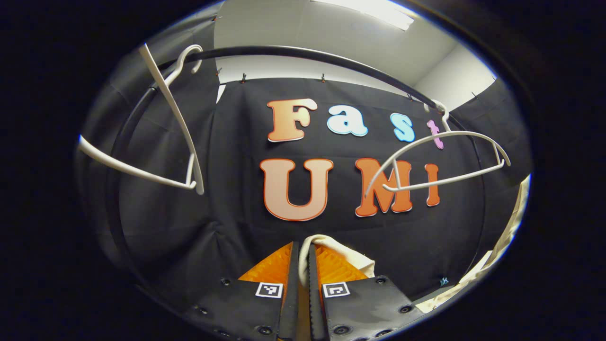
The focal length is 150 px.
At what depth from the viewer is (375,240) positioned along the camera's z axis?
1.875 feet

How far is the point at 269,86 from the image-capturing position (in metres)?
0.795

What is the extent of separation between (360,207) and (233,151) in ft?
2.191

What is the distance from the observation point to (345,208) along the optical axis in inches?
24.13

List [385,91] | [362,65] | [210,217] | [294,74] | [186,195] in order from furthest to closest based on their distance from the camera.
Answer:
[294,74]
[385,91]
[210,217]
[186,195]
[362,65]

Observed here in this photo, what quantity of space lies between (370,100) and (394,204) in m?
0.688

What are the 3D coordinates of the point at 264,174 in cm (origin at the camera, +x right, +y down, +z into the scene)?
(-17.1, 1.3, 66.0)

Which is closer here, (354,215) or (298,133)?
(354,215)

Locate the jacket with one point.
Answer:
(341, 253)

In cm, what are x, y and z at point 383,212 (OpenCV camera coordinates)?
(37.1, 20.8, 60.1)

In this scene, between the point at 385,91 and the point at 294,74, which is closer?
the point at 385,91

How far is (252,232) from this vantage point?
61.4cm

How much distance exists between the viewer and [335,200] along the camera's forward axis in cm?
62.4

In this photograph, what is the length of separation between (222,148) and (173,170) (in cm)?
30.9

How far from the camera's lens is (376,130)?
71.1cm

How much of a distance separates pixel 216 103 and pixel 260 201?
30.30 inches

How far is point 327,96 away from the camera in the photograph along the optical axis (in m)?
0.777

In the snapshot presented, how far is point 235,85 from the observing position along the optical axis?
79.9 centimetres
